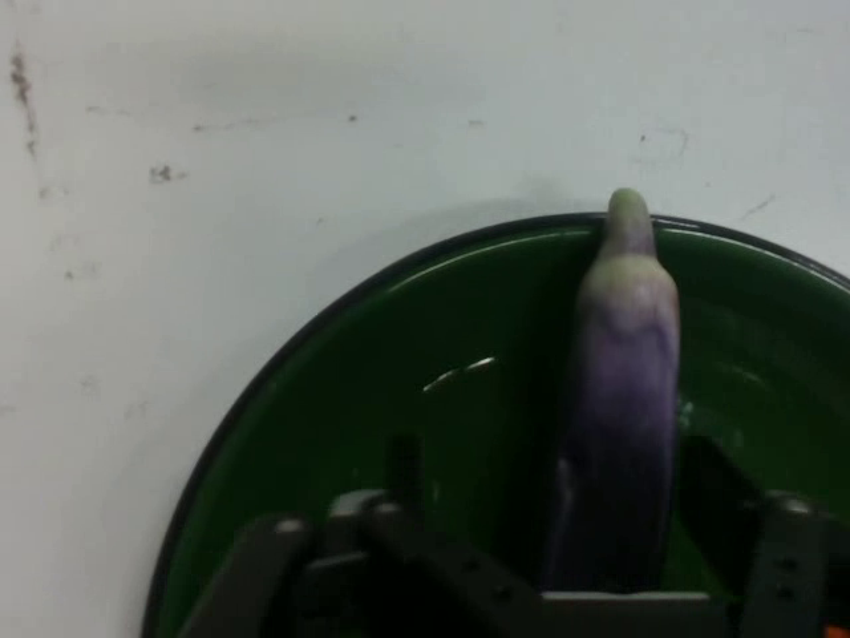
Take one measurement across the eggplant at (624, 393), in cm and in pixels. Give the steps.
Real span ~ 2.6 cm
Edge pixels: (564, 385), (677, 401)
Span in the image = sqrt((677 - 564)**2 + (401 - 385)**2) = 114 px
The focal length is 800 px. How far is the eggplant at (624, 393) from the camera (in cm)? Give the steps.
Depth = focal length * real span / span in the image = 800 * 2.6 / 114 = 18.2 cm
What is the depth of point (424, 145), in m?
0.246
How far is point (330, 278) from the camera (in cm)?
23.4
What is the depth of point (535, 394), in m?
0.221
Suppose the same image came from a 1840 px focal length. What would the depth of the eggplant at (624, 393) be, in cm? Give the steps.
Depth = focal length * real span / span in the image = 1840 * 2.6 / 114 = 42.0 cm
